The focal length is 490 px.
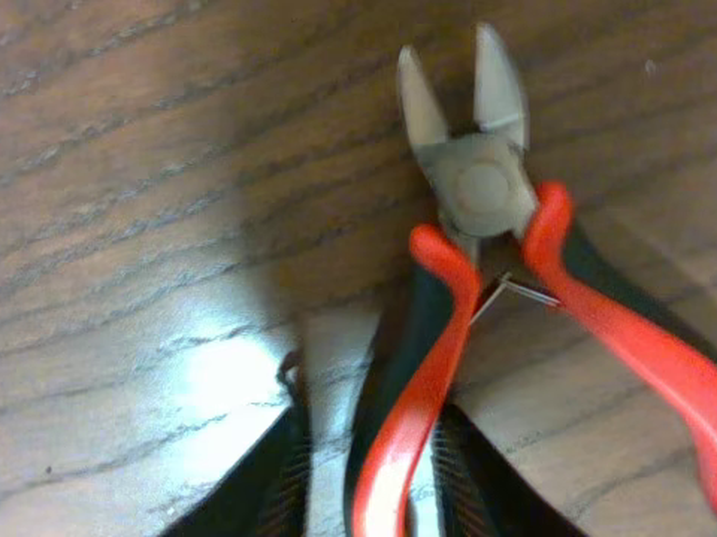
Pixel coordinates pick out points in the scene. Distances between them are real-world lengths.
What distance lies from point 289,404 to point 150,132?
56mm

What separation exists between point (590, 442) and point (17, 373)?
4.54 inches

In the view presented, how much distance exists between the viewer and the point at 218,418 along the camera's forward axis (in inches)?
3.86

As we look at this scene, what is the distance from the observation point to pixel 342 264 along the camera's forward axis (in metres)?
0.086

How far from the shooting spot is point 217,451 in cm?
10.1

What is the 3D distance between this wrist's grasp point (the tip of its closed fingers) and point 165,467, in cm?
4.4

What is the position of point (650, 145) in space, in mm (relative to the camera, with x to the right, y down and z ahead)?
(48, -20, 77)

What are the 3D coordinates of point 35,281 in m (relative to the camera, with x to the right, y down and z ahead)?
(-0.059, 0.002, 0.089)

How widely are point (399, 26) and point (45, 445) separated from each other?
0.107 metres

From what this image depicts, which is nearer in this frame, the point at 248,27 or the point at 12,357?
the point at 248,27

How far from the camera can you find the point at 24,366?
96mm

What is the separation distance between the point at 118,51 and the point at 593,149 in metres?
0.077

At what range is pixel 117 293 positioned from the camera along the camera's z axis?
8.9cm

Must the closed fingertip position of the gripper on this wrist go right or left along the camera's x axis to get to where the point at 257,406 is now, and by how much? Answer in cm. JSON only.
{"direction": "left", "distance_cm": 2.2}

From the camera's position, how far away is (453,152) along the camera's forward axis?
0.074 meters

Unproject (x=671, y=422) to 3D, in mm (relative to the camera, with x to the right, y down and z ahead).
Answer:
(63, 31, 95)

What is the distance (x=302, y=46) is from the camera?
7.4 centimetres

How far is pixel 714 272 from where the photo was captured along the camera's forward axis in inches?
3.31

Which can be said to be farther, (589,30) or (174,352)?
(174,352)

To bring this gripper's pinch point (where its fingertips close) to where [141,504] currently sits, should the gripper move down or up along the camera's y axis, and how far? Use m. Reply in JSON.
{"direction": "down", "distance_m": 0.017}

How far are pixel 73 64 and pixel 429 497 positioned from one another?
104 mm

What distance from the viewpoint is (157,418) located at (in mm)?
99

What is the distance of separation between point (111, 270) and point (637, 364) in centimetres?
9.2

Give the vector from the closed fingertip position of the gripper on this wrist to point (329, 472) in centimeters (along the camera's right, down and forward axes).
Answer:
(-0.8, 0.8, 0.7)
